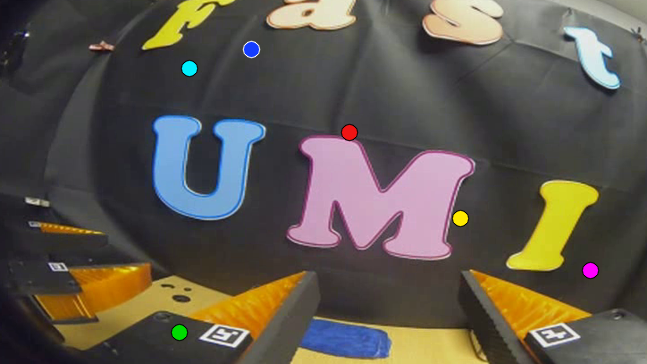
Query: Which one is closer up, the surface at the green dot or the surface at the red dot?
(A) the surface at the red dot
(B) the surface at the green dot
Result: B
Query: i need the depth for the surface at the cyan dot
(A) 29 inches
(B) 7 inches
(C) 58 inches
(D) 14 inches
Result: A
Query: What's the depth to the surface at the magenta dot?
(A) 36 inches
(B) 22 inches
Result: B
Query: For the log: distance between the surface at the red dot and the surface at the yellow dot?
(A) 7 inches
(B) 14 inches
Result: B
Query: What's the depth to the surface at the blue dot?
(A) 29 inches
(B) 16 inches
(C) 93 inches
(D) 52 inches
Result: A
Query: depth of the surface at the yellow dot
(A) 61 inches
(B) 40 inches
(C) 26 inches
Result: C
